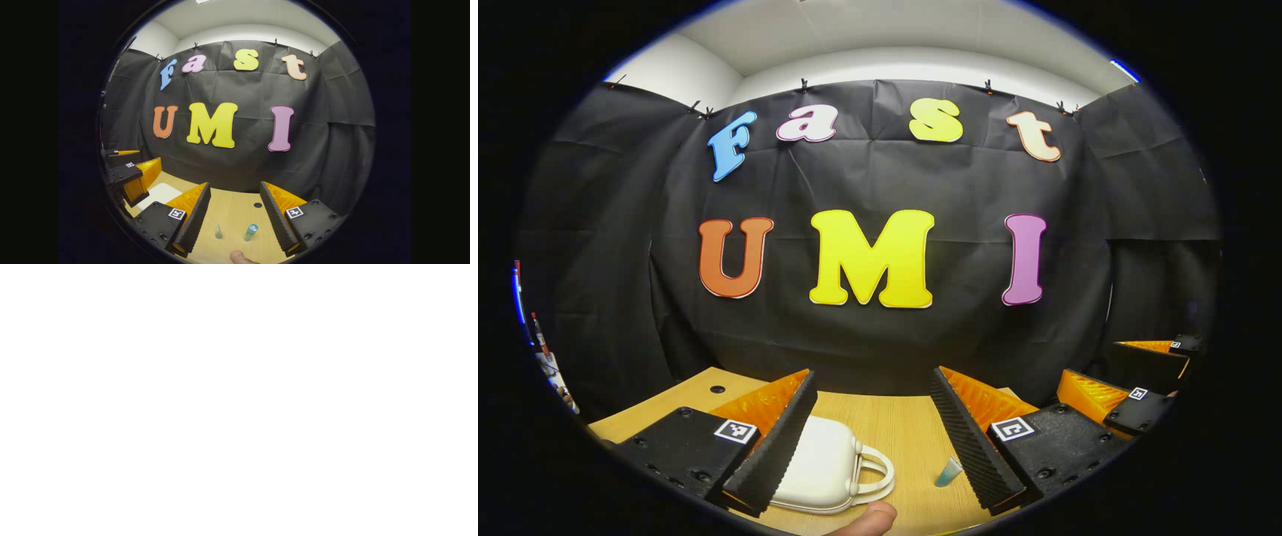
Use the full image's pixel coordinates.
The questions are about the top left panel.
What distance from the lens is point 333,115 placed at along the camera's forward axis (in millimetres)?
665

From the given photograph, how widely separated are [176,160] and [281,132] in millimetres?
808

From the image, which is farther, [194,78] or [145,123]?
[145,123]

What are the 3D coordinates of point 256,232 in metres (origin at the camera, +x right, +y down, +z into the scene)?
(0.119, 0.497, 0.421)

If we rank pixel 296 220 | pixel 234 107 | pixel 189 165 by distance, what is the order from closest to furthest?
pixel 296 220, pixel 234 107, pixel 189 165

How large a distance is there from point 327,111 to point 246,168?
2.608ft

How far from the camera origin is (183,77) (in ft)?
2.677

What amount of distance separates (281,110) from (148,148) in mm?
1207

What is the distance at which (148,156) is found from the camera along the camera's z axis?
100.0cm

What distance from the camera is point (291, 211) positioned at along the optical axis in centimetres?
6.9

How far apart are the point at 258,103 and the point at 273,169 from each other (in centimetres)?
48.9

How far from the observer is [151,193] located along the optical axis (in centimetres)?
60.3

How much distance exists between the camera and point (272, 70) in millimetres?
668

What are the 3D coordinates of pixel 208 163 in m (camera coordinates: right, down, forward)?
(-0.158, 0.156, 0.797)

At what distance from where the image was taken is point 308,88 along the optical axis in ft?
2.132

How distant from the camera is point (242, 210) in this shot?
61.9 cm

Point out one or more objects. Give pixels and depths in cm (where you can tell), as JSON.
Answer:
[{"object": "small cone-shaped tube", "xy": [218, 231]}, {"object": "teal bottle", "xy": [251, 232], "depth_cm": 30.9}]

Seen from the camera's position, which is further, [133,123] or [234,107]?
[133,123]
